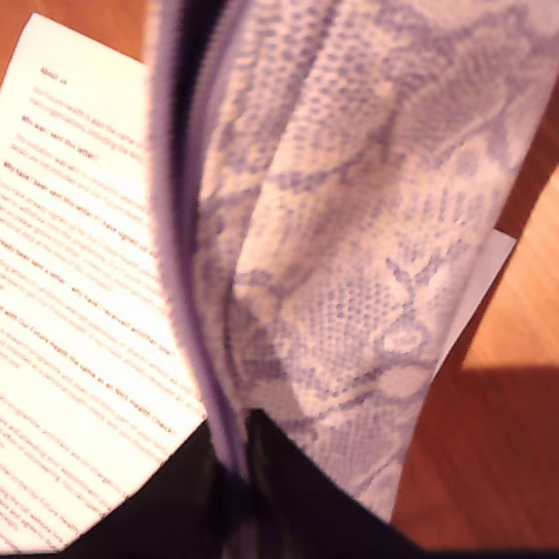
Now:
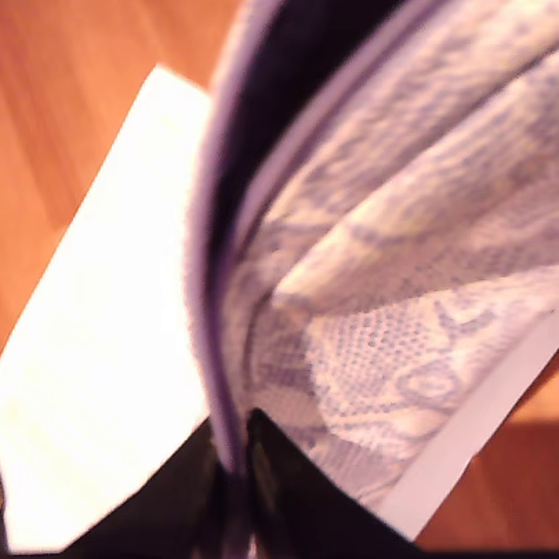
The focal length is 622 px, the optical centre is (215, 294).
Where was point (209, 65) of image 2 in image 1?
[91, 10]
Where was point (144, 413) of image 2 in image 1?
[53, 411]
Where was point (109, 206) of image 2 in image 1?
out of view
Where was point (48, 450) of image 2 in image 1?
out of view
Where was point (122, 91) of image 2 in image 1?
out of view
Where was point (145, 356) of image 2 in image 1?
[49, 347]
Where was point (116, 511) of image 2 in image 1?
on the gripper
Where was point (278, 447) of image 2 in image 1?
on the gripper
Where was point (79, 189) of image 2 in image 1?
out of view
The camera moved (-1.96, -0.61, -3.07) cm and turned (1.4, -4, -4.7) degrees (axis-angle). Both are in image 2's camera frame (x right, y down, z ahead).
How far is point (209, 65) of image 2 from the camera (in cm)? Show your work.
Match in image 1: (91, 10)
Lens distortion: small
Corrected for the turn = (91, 10) rotated by (-1.4, 4, 4.7) degrees = (159, 24)
Disparity in x = 159 - 209 = -50 px
Pixels from centre = 159 - 215 = -56 px
Depth = (focal length * move right - pixels from centre * move ahead) / disparity = (622 * (-1.96) - (-56) * (-3.07)) / (-50) = (-1219.12 - 171.92) / (-50) = -1391.04 / (-50) = 27.8 cm
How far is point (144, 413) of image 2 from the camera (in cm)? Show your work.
Match in image 1: (53, 411)
Lens distortion: small
Corrected for the turn = (53, 411) rotated by (-1.4, 4, 4.7) degrees = (88, 413)
Disparity in x = 88 - 144 = -56 px
Pixels from centre = 88 - 215 = -127 px
Depth = (focal length * move right - pixels from centre * move ahead) / disparity = (622 * (-1.96) - (-127) * (-3.07)) / (-56) = (-1219.12 - 389.89) / (-56) = -1609.01 / (-56) = 28.7 cm
